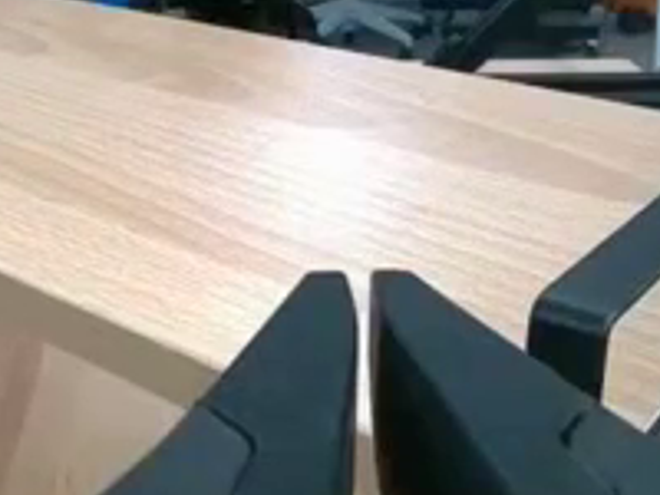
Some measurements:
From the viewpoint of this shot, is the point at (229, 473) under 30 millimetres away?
Nope.
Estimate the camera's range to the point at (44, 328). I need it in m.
That's 0.219 metres.
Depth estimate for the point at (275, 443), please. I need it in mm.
The camera is 71 millimetres from the point at (275, 443).
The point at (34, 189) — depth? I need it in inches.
It's roughly 10.4 inches from the lens.
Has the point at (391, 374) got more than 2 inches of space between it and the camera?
Yep.
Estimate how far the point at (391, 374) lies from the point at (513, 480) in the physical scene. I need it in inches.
Roughly 1.2 inches in a straight line.
